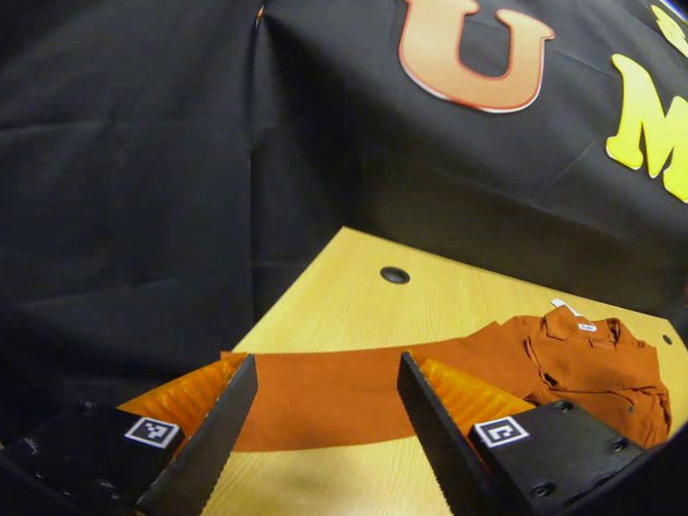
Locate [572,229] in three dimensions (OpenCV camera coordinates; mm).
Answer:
(460, -54, 475)

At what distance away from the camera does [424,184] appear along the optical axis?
20.65 inches

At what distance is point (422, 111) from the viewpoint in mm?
445

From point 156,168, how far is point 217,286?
30.1 centimetres

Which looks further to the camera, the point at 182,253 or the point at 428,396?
the point at 182,253

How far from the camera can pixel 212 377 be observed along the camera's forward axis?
0.373ft

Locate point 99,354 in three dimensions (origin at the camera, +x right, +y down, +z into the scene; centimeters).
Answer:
(-46.3, 22.5, 40.8)

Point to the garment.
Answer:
[581, 362]

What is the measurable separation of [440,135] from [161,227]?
20.55 inches

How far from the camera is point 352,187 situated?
575 mm

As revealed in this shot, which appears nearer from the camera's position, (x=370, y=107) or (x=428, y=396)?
(x=428, y=396)

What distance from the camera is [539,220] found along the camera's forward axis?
0.49m

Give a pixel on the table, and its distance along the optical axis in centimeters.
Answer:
[344, 305], 40.9 centimeters

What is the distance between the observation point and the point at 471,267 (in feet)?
1.92

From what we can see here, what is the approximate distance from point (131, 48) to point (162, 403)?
1.712ft

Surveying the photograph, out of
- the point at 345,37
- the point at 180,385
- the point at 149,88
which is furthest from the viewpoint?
the point at 345,37

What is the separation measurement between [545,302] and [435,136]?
1.392ft

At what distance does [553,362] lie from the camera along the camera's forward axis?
0.32 metres

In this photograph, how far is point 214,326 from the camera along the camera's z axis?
2.001 feet
